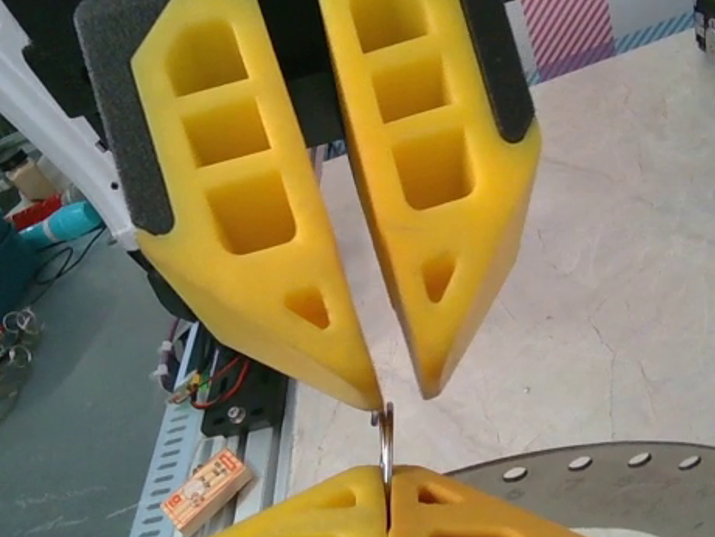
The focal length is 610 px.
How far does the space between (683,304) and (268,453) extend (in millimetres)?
308

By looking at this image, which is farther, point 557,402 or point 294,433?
point 294,433

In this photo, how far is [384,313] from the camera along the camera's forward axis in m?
0.501

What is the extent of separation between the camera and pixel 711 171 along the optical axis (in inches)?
18.16

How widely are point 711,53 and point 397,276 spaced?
571mm

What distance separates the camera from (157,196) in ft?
0.284

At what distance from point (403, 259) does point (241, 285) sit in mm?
22

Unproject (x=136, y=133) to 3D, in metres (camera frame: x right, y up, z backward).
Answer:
(-0.032, 0.019, -0.088)

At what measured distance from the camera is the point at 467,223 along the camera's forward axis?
0.085m

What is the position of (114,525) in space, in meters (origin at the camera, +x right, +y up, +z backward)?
(-0.185, -0.195, -0.467)

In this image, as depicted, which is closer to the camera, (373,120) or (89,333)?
(373,120)

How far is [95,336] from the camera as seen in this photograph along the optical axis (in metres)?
0.659

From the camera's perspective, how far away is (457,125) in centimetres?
8.7

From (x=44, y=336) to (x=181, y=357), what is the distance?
0.239 m

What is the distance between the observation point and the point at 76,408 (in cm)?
58.4

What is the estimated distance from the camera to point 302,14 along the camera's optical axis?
12.0 cm

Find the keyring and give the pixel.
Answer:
[387,445]

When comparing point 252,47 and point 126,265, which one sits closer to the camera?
point 252,47
